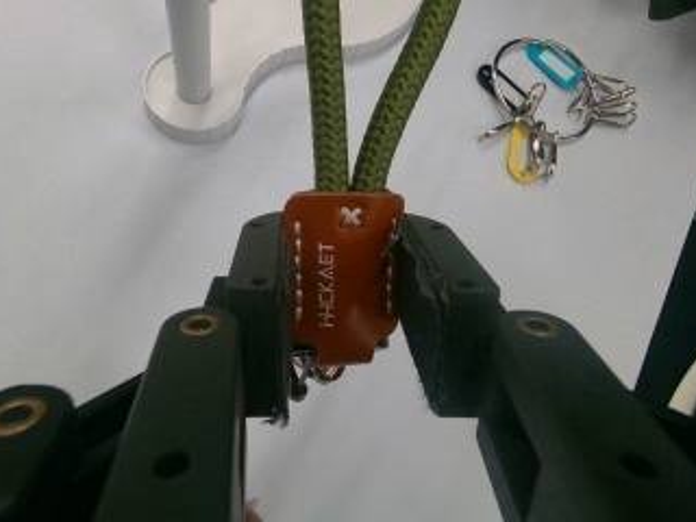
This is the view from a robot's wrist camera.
- the point at (75,79) observed depth (cm): 26.7
- the point at (527,162) depth from viewpoint (cm): 33.6
- measured distance the point at (129,216) to the point at (114,194) (cm): 1.6
- the point at (114,194) distance from viewpoint (cm): 25.6
- Euclidean distance the point at (527,162) to the point at (420,53) (cm): 26.2
- 3D dist the point at (75,79) to the point at (301,222) (cm): 24.6
- the point at (129,216) camera range (cm): 25.5
- the point at (301,222) camera range (cm): 10.1
